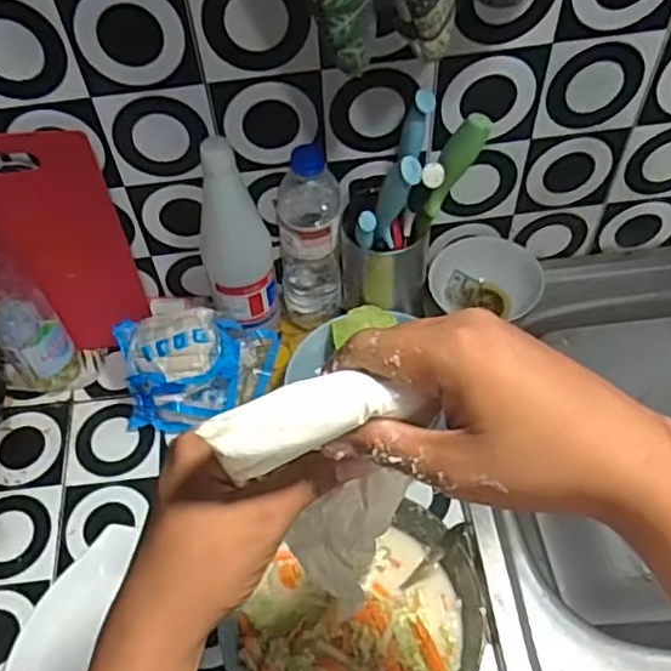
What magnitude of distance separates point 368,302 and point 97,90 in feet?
1.070

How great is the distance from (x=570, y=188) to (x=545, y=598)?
0.420 m

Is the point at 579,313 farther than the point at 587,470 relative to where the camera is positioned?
Yes

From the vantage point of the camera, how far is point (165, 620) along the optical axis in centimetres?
28.1

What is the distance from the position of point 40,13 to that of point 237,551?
46.9 centimetres

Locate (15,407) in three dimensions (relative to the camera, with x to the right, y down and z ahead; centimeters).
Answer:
(-36.4, 8.1, 77.0)

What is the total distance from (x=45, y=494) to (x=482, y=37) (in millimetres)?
605

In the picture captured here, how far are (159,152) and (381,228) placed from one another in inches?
8.81

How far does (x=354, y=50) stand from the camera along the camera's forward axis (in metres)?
0.451

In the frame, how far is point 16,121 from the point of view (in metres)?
0.624

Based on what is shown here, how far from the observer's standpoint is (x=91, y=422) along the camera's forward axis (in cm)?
75.3

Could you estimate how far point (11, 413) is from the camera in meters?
0.759

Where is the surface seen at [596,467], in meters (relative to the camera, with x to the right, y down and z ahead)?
(0.096, 0.049, 0.257)

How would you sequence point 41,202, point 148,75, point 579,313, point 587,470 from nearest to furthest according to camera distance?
point 587,470, point 148,75, point 41,202, point 579,313

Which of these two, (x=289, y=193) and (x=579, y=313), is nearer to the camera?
(x=289, y=193)

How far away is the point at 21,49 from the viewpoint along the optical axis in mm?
570

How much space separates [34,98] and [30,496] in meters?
0.392

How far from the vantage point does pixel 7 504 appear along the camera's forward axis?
0.695 m

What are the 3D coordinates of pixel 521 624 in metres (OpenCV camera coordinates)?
(0.162, 0.253, 0.600)

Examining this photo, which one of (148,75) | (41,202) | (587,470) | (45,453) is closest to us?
(587,470)

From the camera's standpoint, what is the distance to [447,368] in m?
0.265

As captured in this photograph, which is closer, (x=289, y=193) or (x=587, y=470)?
(x=587, y=470)

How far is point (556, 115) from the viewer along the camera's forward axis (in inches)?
26.59
